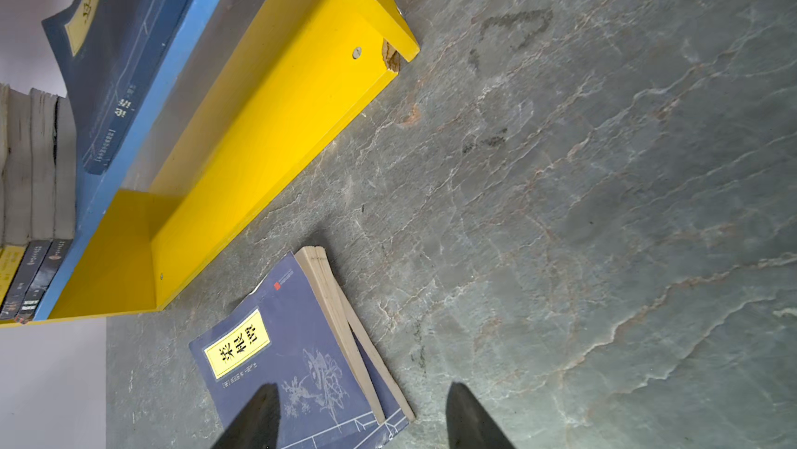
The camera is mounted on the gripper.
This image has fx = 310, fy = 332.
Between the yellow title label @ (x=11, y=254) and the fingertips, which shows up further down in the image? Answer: the fingertips
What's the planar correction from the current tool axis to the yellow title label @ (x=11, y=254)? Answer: 27.6 centimetres to the left, 4.6 centimetres down
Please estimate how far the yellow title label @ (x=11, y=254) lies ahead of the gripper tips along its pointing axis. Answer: 15.3 centimetres
